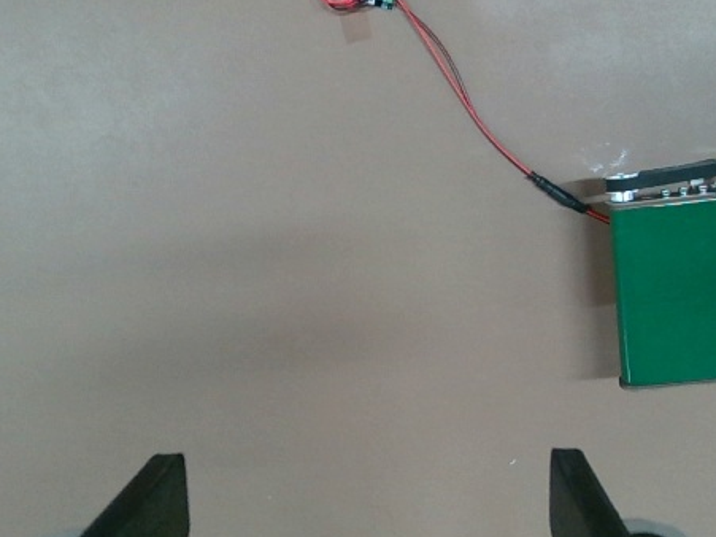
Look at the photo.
How much distance separates the camera from the surface at (x=604, y=361)? No need to be exact. Reply in plain English.
=> Estimated at 566 millimetres.
How much distance separates the camera from the surface at (x=580, y=318)? No need to be exact. Reply in plain English.
=> Estimated at 559 millimetres.
How much distance separates the camera from the surface at (x=216, y=515)? No need to be exact. Reply in plain English.
=> Estimated at 665 millimetres.
How much distance separates the camera from the surface at (x=612, y=115)? No need to be exact. Reply in plain English.
=> Estimated at 512 millimetres.
How much distance separates the camera from the surface at (x=653, y=296)? No need to be exact. Reply in plain English.
=> Estimated at 478 millimetres.
